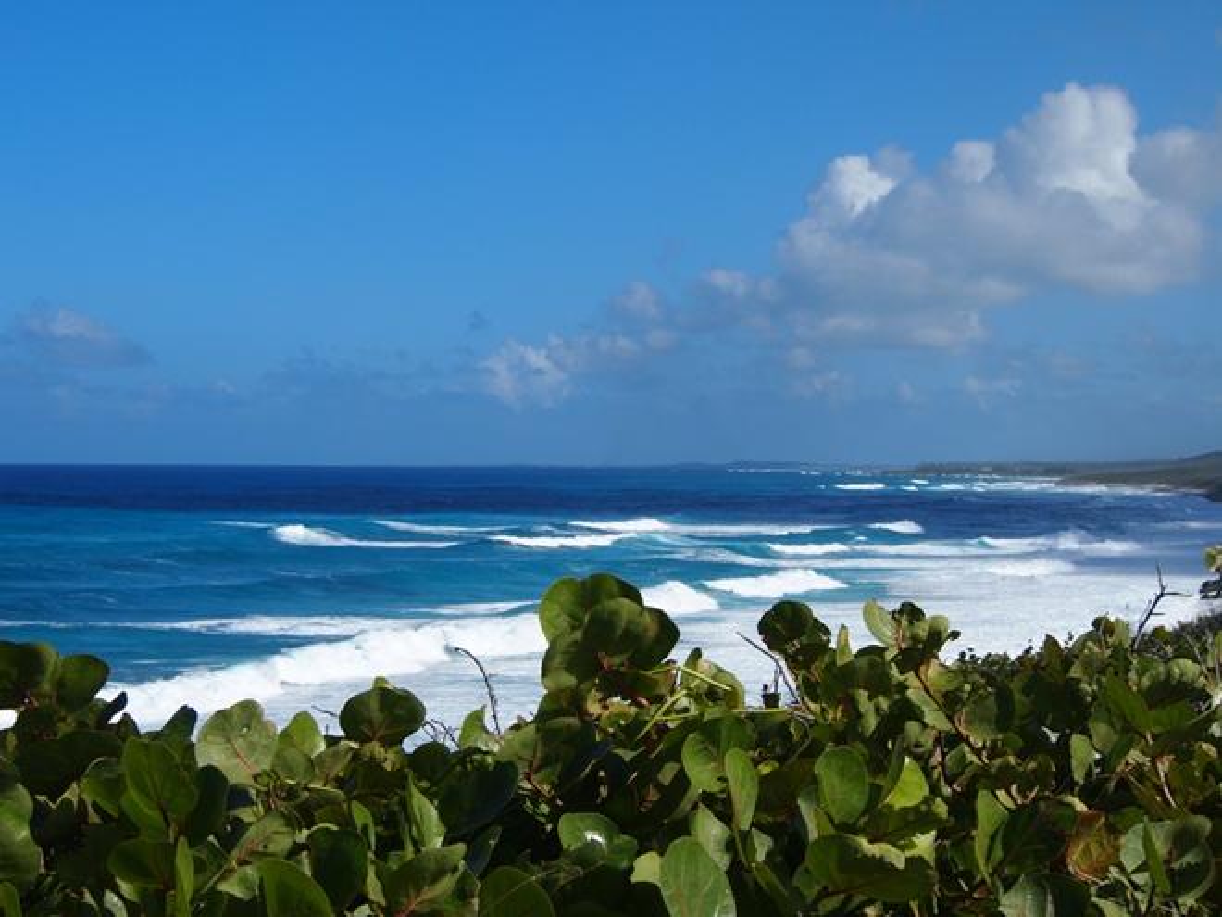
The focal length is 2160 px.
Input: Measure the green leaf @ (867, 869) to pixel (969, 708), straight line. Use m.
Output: 0.68 meters
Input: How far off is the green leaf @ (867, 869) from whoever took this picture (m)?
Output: 2.15 meters
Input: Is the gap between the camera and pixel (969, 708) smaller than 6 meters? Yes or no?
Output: yes
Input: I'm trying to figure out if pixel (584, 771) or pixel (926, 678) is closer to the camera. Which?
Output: pixel (584, 771)
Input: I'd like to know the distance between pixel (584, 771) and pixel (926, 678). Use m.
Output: 0.61 meters
